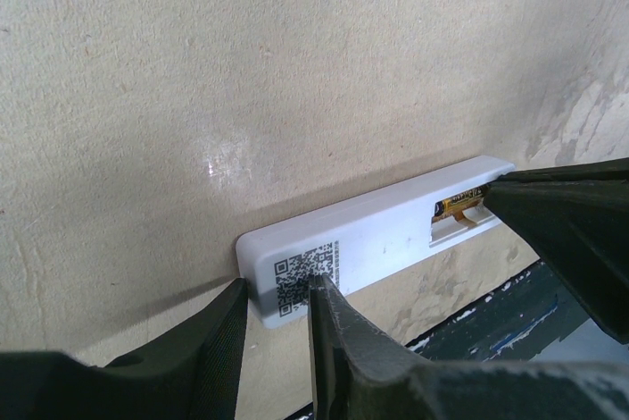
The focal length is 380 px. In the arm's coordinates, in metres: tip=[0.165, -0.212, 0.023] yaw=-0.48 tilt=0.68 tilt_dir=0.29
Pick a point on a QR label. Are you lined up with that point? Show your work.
QR label: at (318, 263)
Spot straight below the gripper: (283, 280)
Offset right in the picture: about 0.013 m
Offset up in the picture: about 0.006 m
Picture right, in the arm's axes = (cos(yaw), sin(yaw)) = (cos(-0.48), sin(-0.48)) = (0.887, -0.462)
Picture up, in the arm's axes = (-sin(yaw), cos(yaw)) = (0.462, 0.887)
Move = offset right * picture right + offset up * picture up = 0.013 * (0.887, -0.462) + 0.006 * (0.462, 0.887) = (0.014, -0.001) m
New position = tip + move = (0.165, -0.212) + (0.014, -0.001) = (0.179, -0.213) m
Distance to move = sqrt(0.014^2 + (-0.001)^2) = 0.014 m
Lined up (within 0.02 m)? 0.014 < 0.02, so yes
